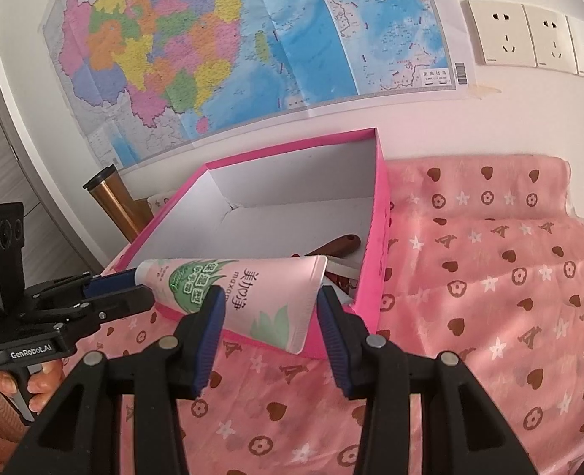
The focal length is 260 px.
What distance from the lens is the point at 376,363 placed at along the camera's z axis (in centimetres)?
7.0

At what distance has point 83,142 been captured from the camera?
1.970 ft

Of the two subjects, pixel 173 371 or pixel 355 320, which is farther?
pixel 355 320

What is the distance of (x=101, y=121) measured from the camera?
0.50 m

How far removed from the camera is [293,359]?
0.766 feet

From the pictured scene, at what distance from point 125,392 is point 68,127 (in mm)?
975

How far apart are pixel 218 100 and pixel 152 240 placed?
0.24m

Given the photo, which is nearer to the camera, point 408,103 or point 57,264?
point 408,103

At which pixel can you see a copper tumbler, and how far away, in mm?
[110,199], 451 mm

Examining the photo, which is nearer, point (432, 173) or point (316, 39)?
point (316, 39)

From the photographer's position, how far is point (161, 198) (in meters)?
0.57

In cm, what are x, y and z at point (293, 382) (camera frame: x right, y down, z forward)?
(0.4, 13.3, 21.3)

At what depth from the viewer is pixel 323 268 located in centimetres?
13.1

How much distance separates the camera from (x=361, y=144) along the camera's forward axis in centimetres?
30.7

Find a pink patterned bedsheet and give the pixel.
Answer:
[490, 300]

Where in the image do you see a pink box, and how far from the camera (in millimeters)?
(293, 147), 346 millimeters

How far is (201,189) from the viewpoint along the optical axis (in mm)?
415

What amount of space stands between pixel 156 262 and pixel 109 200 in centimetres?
40.6

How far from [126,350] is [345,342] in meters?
0.36

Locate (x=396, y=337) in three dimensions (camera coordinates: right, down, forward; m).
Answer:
(0.097, 0.091, 0.213)
